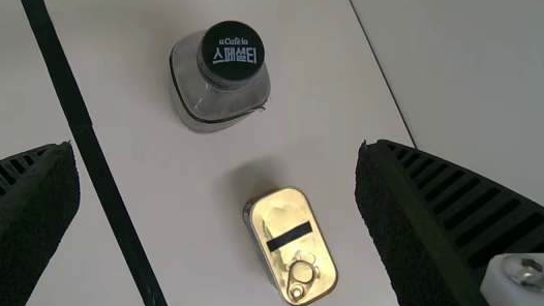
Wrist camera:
gripper aperture needed for the black cap @ (231, 54) (cm)? No need to be exact. Answer: 4
the can @ (279, 219), width
[cm] No need to be exact. Answer: 6
What is the true length of the can @ (279, 219), not its size in pixels (cm)? No need to be exact. Answer: 10
Estimate how far from the lens the black cap @ (231, 54) is. [cm] No need to be exact. Answer: 24
